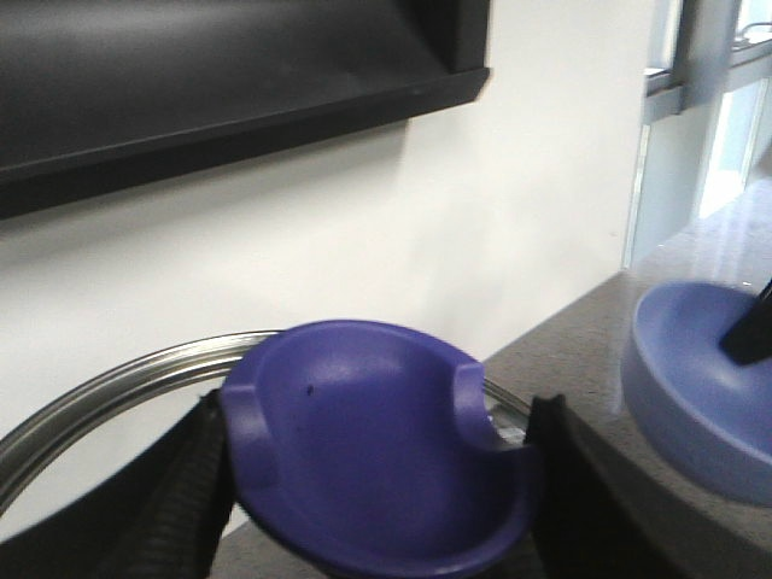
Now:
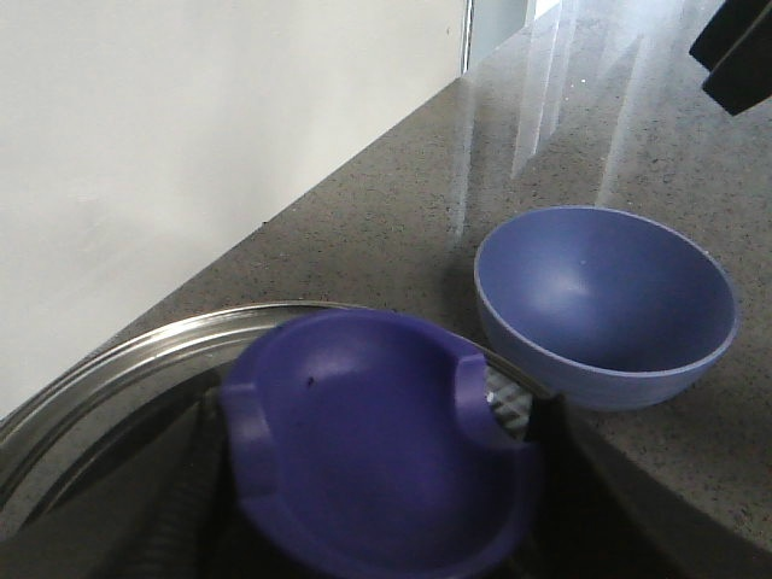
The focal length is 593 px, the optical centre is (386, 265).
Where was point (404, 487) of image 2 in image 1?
moved
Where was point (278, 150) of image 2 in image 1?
[460, 329]
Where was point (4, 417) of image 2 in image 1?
[244, 518]
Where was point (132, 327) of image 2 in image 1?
hidden
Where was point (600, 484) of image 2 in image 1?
on the gripper
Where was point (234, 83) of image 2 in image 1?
[436, 280]
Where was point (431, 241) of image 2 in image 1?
[588, 423]
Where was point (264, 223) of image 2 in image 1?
hidden
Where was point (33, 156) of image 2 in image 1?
hidden
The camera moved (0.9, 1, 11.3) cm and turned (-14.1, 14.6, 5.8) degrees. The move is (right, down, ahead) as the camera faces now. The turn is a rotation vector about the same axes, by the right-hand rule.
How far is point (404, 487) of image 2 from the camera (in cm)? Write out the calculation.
In image 1: it moved, so can't triangulate
Depth by eye: about 11.2 cm
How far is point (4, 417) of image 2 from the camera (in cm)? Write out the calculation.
In image 1: (244, 518)
Lens distortion: small
Corrected for the turn = (244, 518) rotated by (14.1, -14.6, -5.8) degrees = (108, 394)
Shift in x = 108 - 4 = 104 px
Pixels from centre = 108 - 386 = -278 px
Depth = (focal length * move right - pixels from centre * move ahead) / shift = (593 * 0.9 - (-278) * 11.3) / 104 = (533.7 - (-3141.4)) / 104 = 3675.1 / 104 = 35.3 cm
